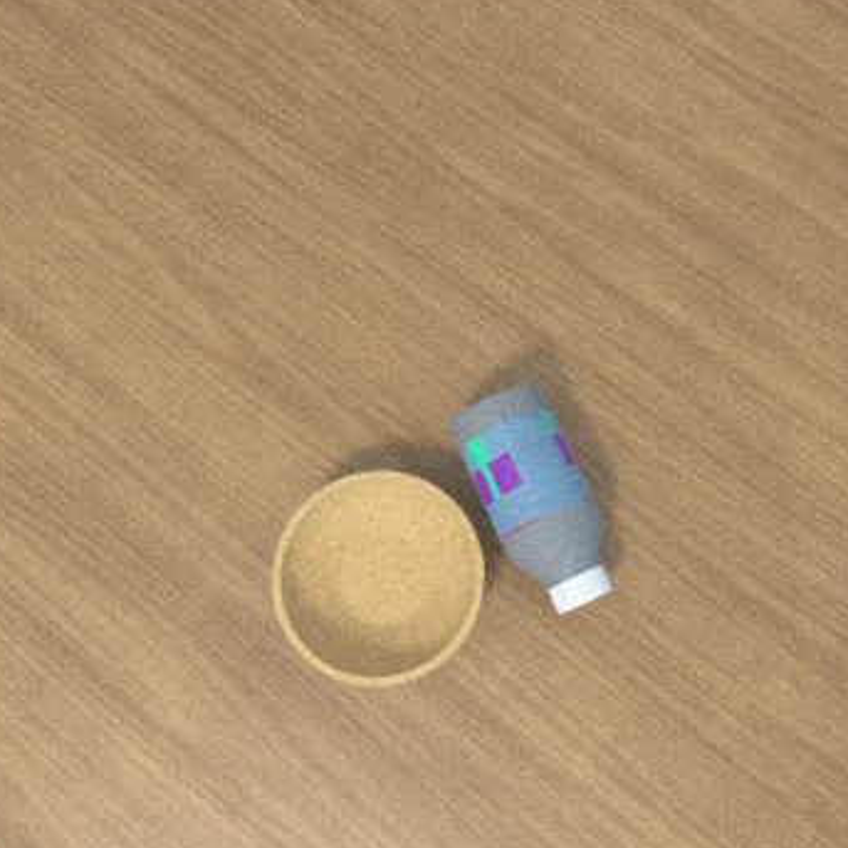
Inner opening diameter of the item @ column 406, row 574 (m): 0.098
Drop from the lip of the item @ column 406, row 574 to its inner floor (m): 0.029
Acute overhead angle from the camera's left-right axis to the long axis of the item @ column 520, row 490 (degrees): 66
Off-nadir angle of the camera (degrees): 13
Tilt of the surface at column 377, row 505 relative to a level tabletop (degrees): 43
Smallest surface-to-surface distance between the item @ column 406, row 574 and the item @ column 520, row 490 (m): 0.011
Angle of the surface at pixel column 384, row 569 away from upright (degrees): 90
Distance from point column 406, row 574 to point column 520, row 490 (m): 0.085
